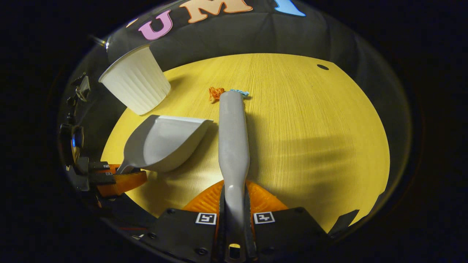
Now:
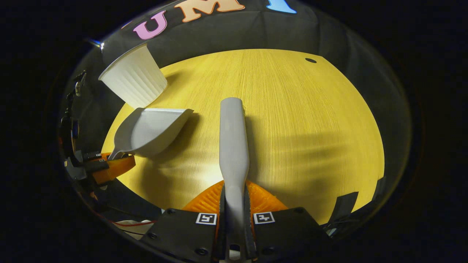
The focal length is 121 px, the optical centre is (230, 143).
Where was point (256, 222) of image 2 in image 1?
on the gripper
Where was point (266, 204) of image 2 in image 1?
on the gripper
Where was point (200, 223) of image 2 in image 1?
on the gripper
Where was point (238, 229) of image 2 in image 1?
on the gripper
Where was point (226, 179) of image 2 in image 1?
on the gripper
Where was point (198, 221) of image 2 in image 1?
on the gripper
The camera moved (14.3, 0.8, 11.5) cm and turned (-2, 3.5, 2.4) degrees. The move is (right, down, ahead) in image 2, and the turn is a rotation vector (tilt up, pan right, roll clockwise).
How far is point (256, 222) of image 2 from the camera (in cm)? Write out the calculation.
Match in image 1: it moves with the camera, so can't triangulate
Depth ≈ 6.3 cm
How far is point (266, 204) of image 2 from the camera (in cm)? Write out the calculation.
Match in image 1: it moves with the camera, so can't triangulate
Depth ≈ 9.1 cm
